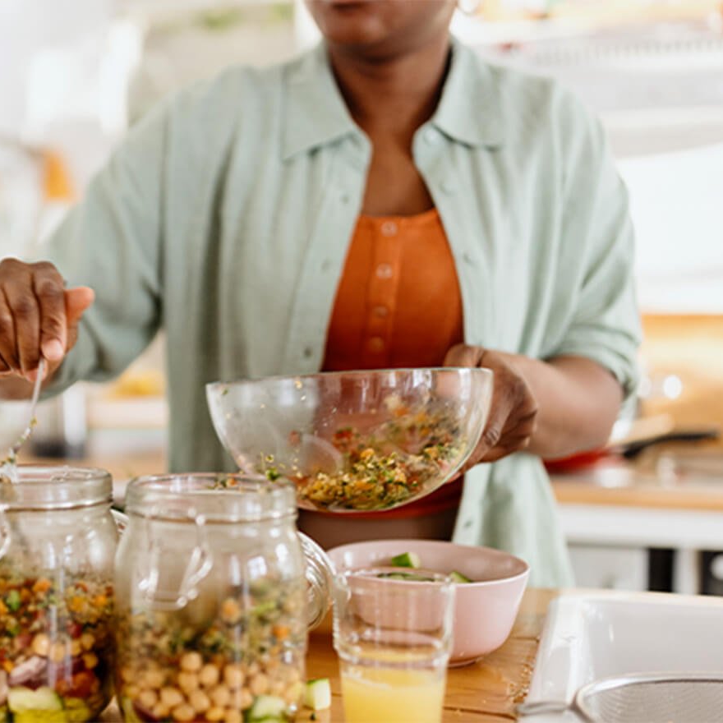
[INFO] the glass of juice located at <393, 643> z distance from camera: 100 centimetres
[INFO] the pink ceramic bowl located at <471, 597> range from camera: 113 centimetres
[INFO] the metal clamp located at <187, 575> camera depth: 97 centimetres
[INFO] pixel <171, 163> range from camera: 159 centimetres
